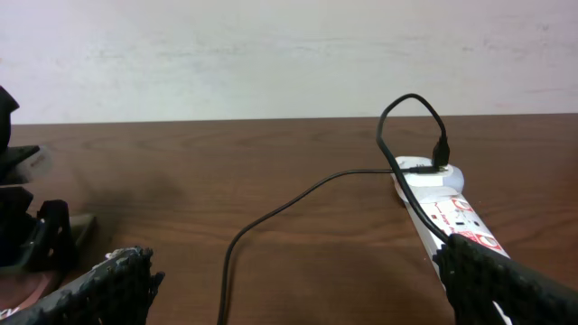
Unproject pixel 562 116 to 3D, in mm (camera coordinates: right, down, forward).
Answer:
(522, -84, 549)

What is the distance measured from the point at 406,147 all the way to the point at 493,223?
18.1 cm

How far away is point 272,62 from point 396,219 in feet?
1.172

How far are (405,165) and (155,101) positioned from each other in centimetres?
49.4

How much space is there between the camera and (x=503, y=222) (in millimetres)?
326

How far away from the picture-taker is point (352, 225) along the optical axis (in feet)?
1.098

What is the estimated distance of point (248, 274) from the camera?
0.285 meters

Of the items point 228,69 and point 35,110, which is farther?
point 35,110

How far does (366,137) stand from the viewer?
1.690 feet

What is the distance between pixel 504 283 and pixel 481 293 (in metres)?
0.011

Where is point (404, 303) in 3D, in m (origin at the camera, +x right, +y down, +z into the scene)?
(0.102, 0.123, 0.250)

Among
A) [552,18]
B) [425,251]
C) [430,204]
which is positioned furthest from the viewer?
[552,18]

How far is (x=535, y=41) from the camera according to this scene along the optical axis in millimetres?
511

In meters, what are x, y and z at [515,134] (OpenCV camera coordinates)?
(0.396, -0.047, 0.502)

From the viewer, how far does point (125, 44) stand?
545mm

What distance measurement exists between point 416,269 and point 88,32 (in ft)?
2.146

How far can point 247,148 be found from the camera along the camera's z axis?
503mm

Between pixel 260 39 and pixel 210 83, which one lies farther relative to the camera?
pixel 210 83

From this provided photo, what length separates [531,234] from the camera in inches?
12.18

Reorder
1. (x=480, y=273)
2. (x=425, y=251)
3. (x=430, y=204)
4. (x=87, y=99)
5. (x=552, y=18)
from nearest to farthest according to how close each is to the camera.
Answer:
(x=480, y=273) < (x=425, y=251) < (x=430, y=204) < (x=552, y=18) < (x=87, y=99)

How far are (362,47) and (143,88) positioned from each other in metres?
0.432

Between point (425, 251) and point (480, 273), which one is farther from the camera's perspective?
point (425, 251)

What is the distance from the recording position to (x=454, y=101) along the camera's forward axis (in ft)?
1.857
